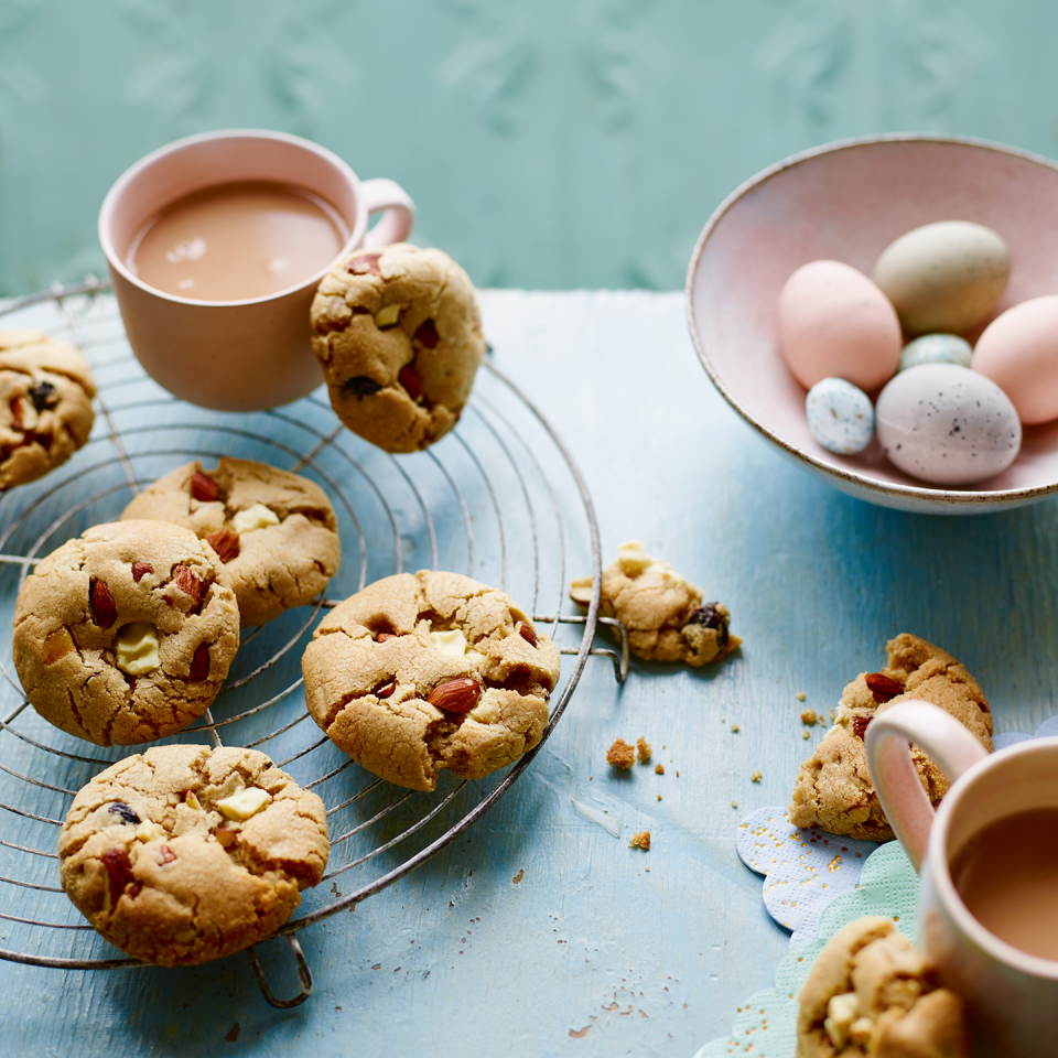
Looking at this photo, is the cookie at [191, 852] farther from the camera than the white speckled egg at [947, 424]? Nope.
Where along the depth axis is the milky tea in mug at [237, 241], counting from the camera? About 58.0 centimetres.
Can you tell how far the pink ceramic mug at [247, 327] is from the camera? About 55.2 centimetres.
What's the camera depth reading for the blue chocolate egg at [840, 416]? About 56.4 centimetres.
Give me the direct distance from the surface at [576, 239] to the white speckled egg at [947, 424]. About 25.9 centimetres.
For this photo, is the surface at [576, 239] or the surface at [351, 339] closer to the camera? The surface at [351, 339].
What is the true 3D distance from the surface at [239, 828] to the blue chocolate egg at [840, 416]? About 25.0 centimetres.
